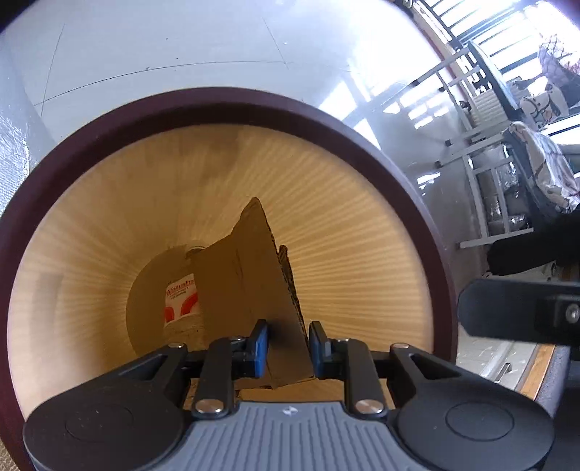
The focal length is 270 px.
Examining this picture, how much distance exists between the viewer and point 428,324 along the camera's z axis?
175 mm

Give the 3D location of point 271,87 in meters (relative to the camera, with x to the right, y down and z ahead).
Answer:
(-0.059, -0.562, 0.727)

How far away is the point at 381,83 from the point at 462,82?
26.98 inches

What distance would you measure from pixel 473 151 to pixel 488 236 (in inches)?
14.22

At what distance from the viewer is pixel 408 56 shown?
1143 millimetres

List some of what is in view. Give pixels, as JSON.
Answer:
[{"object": "wooden bin", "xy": [145, 119]}]

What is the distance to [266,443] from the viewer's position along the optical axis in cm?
5.0

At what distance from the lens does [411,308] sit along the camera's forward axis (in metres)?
0.180

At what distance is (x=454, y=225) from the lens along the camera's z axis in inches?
40.55

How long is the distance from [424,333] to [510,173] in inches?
55.26

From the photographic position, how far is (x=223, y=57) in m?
0.669

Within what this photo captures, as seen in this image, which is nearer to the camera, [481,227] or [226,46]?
[226,46]

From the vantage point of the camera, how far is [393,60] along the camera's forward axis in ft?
3.466

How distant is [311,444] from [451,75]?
2.301 m

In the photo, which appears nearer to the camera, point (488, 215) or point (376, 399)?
point (376, 399)

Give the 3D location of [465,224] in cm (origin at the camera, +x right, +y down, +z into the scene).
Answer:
(83.7, -18.5, 107.9)

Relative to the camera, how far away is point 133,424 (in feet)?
0.158

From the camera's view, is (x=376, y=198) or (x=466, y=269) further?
(x=466, y=269)
